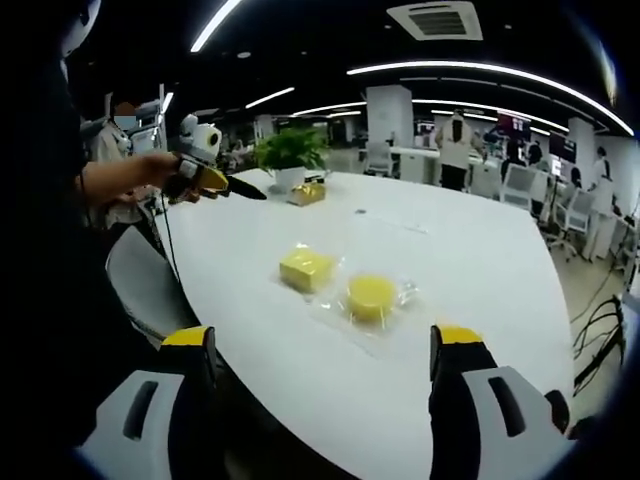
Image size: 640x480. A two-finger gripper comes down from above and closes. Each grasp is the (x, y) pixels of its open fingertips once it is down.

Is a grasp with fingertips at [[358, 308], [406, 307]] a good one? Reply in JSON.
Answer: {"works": false, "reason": "finger_hits_object"}

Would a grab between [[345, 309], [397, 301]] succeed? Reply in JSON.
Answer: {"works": true}

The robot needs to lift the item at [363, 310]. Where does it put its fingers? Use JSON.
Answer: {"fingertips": [[344, 299], [396, 302]]}

